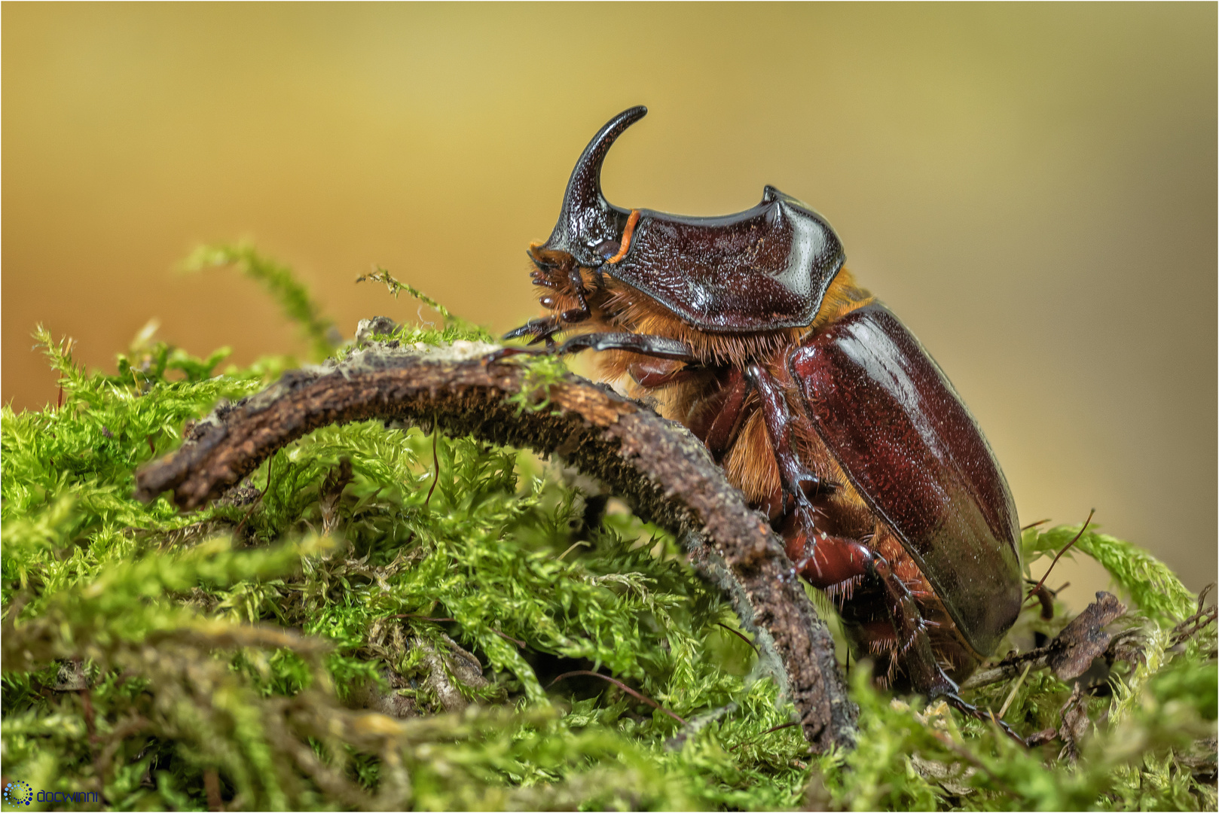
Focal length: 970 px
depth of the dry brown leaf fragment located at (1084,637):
0.056 metres.
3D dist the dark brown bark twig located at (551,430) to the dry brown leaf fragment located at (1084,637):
0.034 metres.
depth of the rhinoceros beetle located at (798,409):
0.059 metres.
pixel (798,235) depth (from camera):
0.061 metres.
